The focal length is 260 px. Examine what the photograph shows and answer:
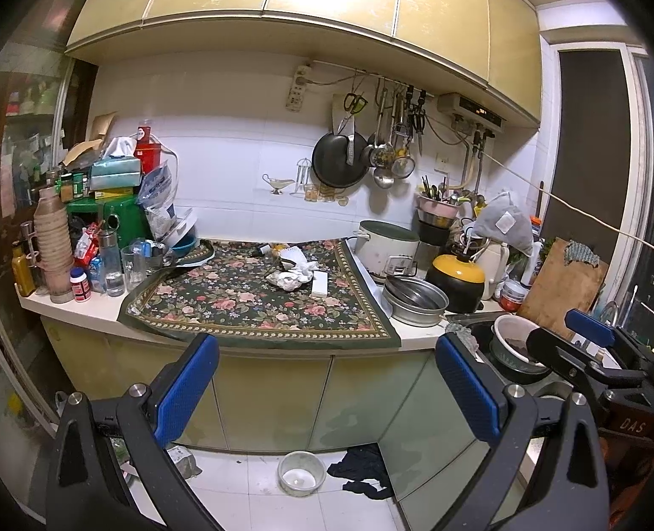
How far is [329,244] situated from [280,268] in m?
0.274

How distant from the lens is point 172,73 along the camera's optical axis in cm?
70.7

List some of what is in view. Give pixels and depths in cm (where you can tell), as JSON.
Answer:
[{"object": "white rice cooker", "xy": [388, 249], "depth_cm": 93.9}, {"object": "floral cloth", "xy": [258, 297], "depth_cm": 76.9}, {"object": "small white bowl", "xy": [301, 473], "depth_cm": 87.5}, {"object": "yellow lid", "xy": [459, 268], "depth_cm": 89.7}, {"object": "dark rag", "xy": [363, 469], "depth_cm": 91.0}, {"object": "table", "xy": [72, 308]}]

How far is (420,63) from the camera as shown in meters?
0.657

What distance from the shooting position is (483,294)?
0.990m

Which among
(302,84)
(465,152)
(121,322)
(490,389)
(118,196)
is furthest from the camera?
(465,152)

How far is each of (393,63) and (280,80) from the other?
1.440 ft

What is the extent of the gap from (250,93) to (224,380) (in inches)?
40.25

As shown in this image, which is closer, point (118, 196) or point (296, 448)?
point (118, 196)

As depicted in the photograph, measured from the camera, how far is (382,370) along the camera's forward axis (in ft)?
2.508

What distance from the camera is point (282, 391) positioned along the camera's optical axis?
72.3cm

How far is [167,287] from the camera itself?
0.708m

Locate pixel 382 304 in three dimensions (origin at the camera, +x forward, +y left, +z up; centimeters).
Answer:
(84.6, -18.4, -12.8)

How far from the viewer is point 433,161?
1100 millimetres

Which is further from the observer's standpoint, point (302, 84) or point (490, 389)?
point (302, 84)

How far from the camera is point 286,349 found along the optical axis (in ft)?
2.035

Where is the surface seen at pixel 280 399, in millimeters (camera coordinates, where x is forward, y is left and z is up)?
(741, 148, -427)

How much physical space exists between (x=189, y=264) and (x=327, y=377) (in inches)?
23.85
